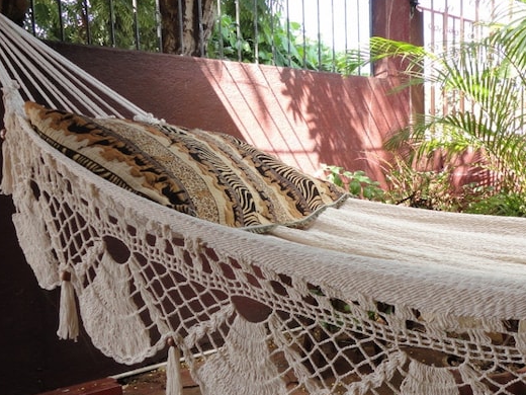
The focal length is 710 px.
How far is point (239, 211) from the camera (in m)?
1.59
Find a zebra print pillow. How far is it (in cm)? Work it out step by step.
Pixel: (189, 169)
Edge pixels: (31, 124), (335, 203)
Size in pixels = sqrt((335 - 31)^2 + (203 - 124)^2) = 314 px
Real size: about 69.5 cm
Distance = focal length * real size / size in pixels = 710 * 69.5 / 314 = 157.1 cm
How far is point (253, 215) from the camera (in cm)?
160.5
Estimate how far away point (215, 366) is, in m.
1.27
